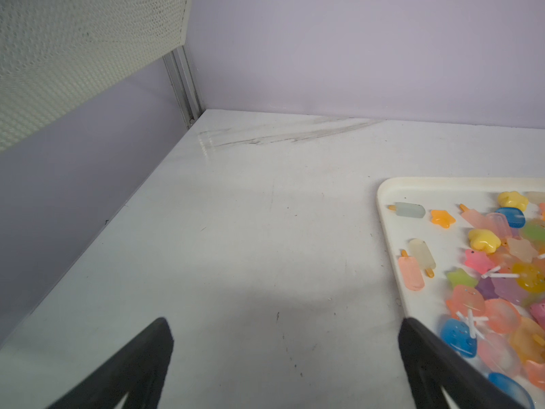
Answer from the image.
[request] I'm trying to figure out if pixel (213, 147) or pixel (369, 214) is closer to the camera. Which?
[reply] Pixel (369, 214).
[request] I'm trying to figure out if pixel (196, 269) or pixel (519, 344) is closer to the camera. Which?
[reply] Pixel (519, 344).
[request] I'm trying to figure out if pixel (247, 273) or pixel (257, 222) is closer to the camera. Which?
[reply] Pixel (247, 273).
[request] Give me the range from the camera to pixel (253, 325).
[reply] 18.0 centimeters.
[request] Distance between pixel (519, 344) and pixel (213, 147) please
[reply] 36.6 centimeters.
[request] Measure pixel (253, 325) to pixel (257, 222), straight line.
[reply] 9.7 centimeters.
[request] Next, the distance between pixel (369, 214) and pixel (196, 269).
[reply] 17.7 centimeters.
